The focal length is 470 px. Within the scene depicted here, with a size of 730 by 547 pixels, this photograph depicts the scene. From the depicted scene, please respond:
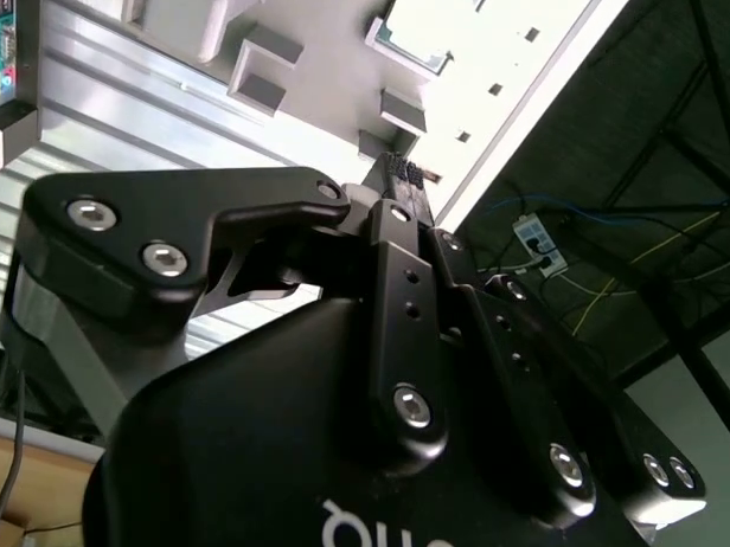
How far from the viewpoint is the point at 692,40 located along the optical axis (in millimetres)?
1040

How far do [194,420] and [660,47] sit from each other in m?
1.313

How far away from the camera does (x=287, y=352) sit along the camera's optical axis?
78 millimetres

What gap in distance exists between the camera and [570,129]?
3.855 ft

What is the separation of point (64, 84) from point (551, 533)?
0.406 m

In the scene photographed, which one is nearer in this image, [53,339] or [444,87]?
[53,339]

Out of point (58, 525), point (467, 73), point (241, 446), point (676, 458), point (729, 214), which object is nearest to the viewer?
point (241, 446)

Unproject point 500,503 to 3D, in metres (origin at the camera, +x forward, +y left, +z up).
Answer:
(0.074, -0.021, -0.036)

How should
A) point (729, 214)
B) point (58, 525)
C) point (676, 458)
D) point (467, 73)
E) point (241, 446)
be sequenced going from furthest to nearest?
point (729, 214) → point (58, 525) → point (467, 73) → point (676, 458) → point (241, 446)

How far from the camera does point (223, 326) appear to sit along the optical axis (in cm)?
49.5

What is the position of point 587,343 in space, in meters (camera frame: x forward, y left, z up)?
(1.635, -0.770, -0.244)

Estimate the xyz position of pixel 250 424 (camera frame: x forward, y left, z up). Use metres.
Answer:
(0.064, 0.016, -0.021)

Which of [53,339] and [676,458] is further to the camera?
[676,458]

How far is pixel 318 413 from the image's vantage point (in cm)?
7.1

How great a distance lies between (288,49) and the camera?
297mm

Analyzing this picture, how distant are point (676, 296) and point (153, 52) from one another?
5.368ft

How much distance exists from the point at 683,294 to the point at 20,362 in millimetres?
1752

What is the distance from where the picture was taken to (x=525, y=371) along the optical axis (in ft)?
0.307

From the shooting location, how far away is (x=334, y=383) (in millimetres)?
77

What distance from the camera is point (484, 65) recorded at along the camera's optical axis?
12.66 inches

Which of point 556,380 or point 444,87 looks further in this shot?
point 444,87

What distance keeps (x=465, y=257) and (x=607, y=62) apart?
1.177 meters

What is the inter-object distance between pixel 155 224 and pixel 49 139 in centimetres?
37.0
